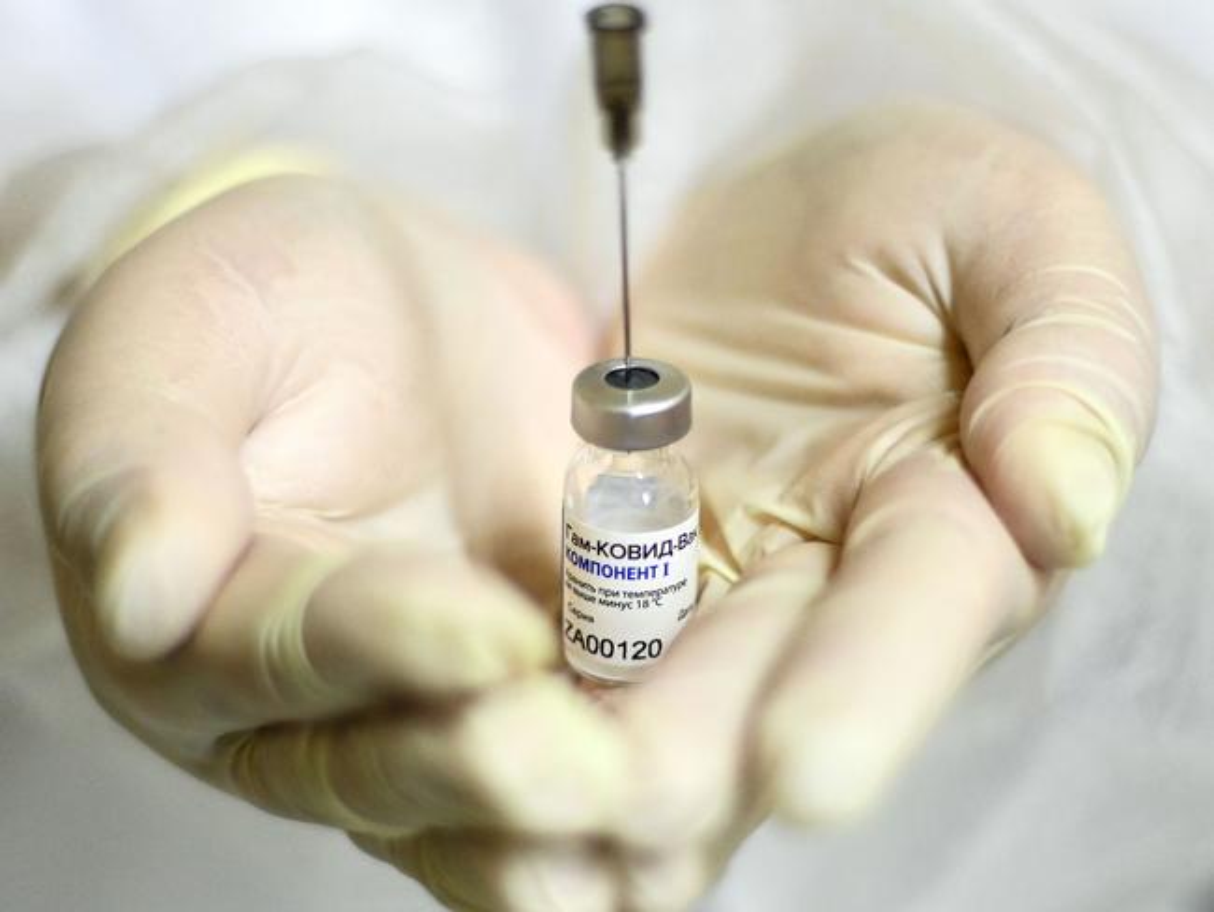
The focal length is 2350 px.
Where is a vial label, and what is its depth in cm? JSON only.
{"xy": [626, 595], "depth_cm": 26.5}
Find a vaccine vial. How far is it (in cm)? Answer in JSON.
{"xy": [630, 518], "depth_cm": 27.5}
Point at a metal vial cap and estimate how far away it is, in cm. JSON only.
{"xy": [632, 404], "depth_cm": 25.6}
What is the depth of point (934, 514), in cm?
24.2
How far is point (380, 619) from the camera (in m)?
0.22
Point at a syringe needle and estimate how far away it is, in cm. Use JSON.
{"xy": [624, 264], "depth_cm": 25.5}
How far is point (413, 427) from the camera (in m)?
0.28
